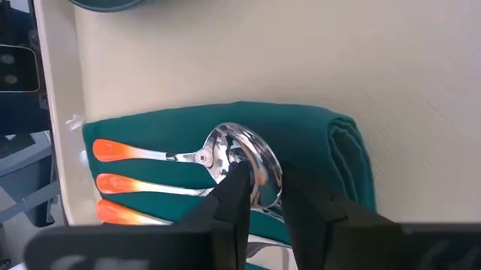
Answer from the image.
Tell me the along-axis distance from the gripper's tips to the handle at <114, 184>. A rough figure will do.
74 mm
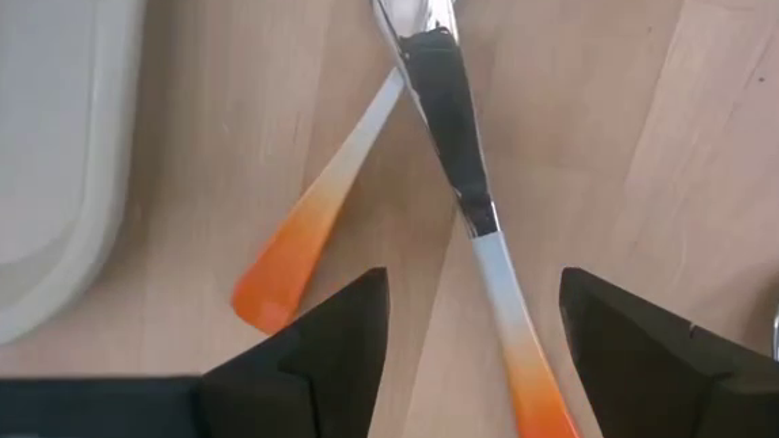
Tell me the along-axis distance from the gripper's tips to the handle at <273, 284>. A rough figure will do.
24 mm
